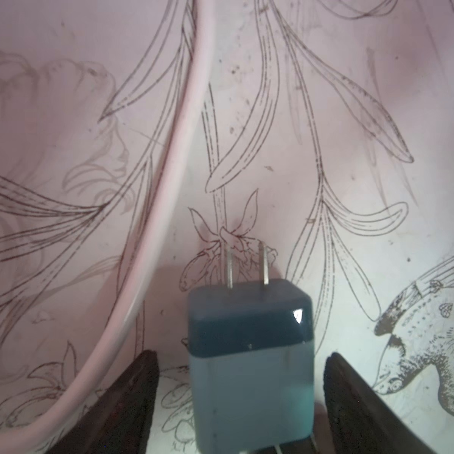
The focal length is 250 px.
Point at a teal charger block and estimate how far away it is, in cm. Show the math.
Pixel: (251, 322)
Endpoints: (190, 369), (313, 363)
Apparent size = √((313 - 190)² + (369 - 363)²) = 123 px
True size ≈ 3.9 cm
Depth = focal length × true size / apparent size = 250 × 3.9 / 123 = 7.9 cm
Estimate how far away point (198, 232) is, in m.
0.100
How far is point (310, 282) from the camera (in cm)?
11.0
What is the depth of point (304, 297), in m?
0.084
